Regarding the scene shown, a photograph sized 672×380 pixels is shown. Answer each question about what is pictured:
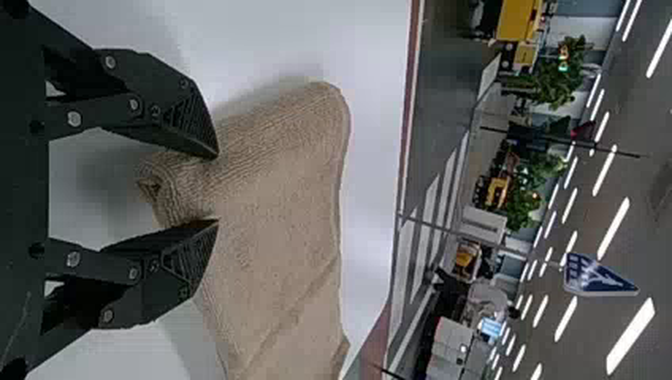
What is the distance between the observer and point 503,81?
7.819m

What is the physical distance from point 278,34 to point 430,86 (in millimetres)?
3569

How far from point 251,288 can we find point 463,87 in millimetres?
5372

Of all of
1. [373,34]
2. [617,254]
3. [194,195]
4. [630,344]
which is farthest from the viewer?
[617,254]

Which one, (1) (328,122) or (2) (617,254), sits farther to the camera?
(2) (617,254)

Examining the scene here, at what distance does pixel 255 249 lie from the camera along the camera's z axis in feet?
0.868

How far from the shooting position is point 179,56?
0.194 meters

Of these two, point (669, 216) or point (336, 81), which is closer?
point (336, 81)

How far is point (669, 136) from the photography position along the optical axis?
4830 millimetres

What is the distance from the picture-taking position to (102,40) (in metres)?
0.161

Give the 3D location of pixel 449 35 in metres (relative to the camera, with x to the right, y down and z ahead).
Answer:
(1.219, -1.652, 3.678)

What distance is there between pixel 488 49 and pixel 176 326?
23.134 feet

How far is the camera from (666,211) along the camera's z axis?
4222mm

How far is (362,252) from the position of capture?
52.1 cm

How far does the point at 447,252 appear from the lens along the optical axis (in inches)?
320.42

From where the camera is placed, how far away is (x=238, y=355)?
274mm

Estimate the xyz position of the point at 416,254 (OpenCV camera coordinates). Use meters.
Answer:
(1.192, 0.980, 5.126)

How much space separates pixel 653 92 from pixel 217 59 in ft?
27.350

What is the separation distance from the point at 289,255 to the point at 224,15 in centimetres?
19.5

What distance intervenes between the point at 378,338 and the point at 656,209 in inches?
158.34

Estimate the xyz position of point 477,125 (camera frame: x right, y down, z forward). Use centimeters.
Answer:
(270.8, -120.1, 654.2)

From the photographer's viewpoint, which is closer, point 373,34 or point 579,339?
point 373,34

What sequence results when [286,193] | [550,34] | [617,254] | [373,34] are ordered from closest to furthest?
[286,193], [373,34], [617,254], [550,34]
